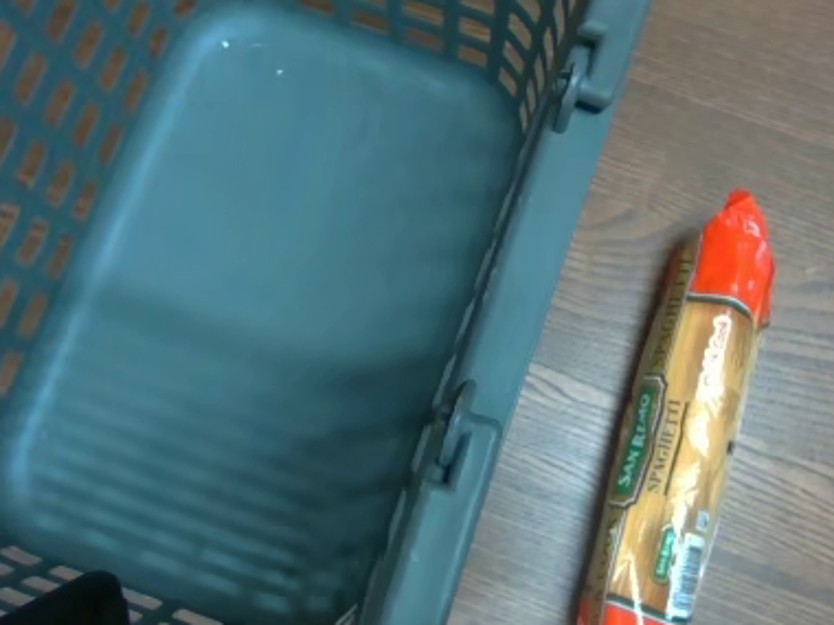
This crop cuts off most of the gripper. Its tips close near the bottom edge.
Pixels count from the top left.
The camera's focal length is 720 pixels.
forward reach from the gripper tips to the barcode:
22.6 cm
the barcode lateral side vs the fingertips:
right
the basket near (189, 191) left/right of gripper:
left
